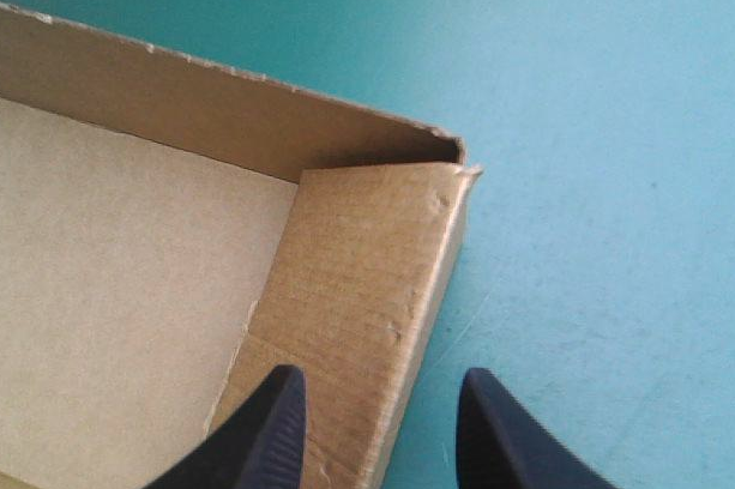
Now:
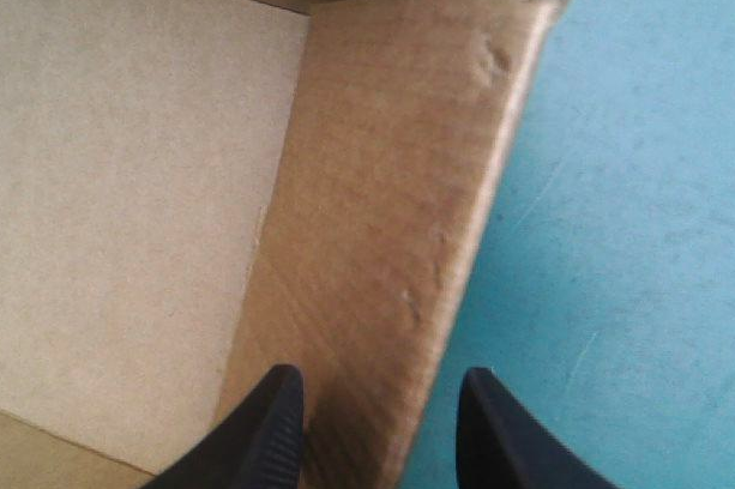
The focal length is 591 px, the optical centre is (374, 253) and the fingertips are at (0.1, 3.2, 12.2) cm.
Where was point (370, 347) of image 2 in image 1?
[364, 361]
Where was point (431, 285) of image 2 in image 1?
[406, 317]
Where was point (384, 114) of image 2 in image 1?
[370, 231]
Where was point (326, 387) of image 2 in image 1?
[327, 395]
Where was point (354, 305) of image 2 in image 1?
[349, 341]
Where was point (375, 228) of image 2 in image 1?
[365, 294]
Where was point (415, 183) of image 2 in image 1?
[394, 266]
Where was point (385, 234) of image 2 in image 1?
[373, 296]
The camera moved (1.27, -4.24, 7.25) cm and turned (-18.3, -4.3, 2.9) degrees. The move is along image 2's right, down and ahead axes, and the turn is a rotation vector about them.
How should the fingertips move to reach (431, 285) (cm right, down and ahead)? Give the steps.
Match in image 1: (406, 317)
Lens distortion: small
Without the rotation = (406, 317) rotated by (18.3, 4.3, -2.9) degrees = (450, 123)
Parallax in y = 123 - 285 = -162 px
Pixels from centre = 123 - 253 = -130 px
Depth = (focal length * move down - pixels from centre * move ahead) / parallax = (591 * (-4.24) - (-130) * 7.25) / (-162) = (-2505.84 - (-942.5)) / (-162) = -1563.34 / (-162) = 9.7 cm
Right of the camera = (x - centre x) * depth / focal length = (431 - 374) * 9.7 / 591 = 0.9 cm
Down from the camera = (y - centre y) * depth / focal length = (285 - 253) * 9.7 / 591 = 0.5 cm
Offset = (right, down, depth) - fingertips = (0.9, 0.5, 9.7) - (0.1, 3.2, 12.2) = (0.8, -2.7, -2.5) cm
Between the fingers? no
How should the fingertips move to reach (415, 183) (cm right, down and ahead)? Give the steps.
Match in image 1: (394, 266)
Lens distortion: small
Without the rotation = (394, 266) rotated by (18.3, 4.3, -2.9) degrees = (437, 69)
Parallax in y = 69 - 183 = -114 px
Pixels from centre = 69 - 253 = -184 px
Depth = (focal length * move down - pixels from centre * move ahead) / parallax = (591 * (-4.24) - (-184) * 7.25) / (-114) = (-2505.84 - (-1334)) / (-114) = -1171.84 / (-114) = 10.3 cm
Right of the camera = (x - centre x) * depth / focal length = (415 - 374) * 10.3 / 591 = 0.7 cm
Down from the camera = (y - centre y) * depth / focal length = (183 - 253) * 10.3 / 591 = -1.2 cm
Offset = (right, down, depth) - fingertips = (0.7, -1.2, 10.3) - (0.1, 3.2, 12.2) = (0.6, -4.4, -1.9) cm
Between the fingers? no
